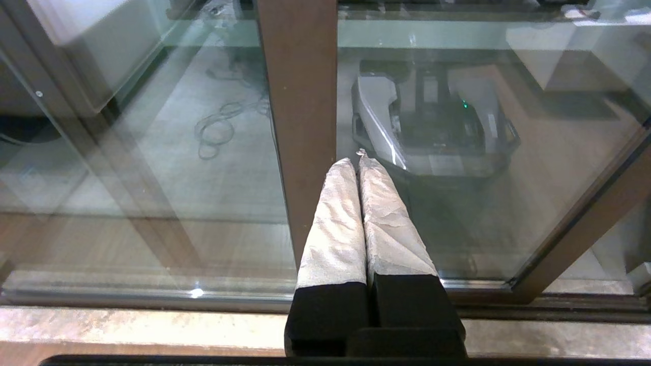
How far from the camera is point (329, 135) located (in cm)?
29.3

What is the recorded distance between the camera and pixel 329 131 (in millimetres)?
290

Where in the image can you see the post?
(300, 101)

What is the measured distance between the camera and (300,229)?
1.366 ft
